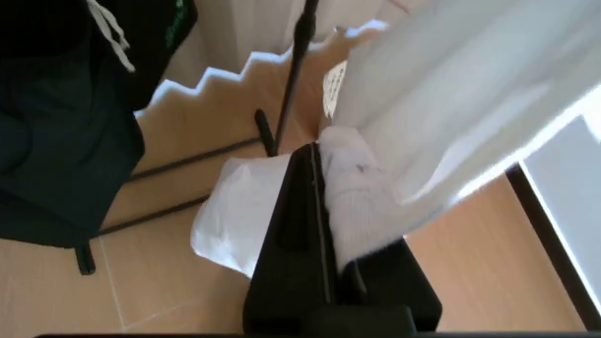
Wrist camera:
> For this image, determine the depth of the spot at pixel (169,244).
Approx. 118.3cm
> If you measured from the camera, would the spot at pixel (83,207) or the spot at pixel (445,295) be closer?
The spot at pixel (83,207)
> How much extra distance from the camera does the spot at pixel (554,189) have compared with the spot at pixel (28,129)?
Approx. 92.6cm
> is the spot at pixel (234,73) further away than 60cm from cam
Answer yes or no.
Yes
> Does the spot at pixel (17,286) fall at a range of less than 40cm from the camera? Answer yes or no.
No
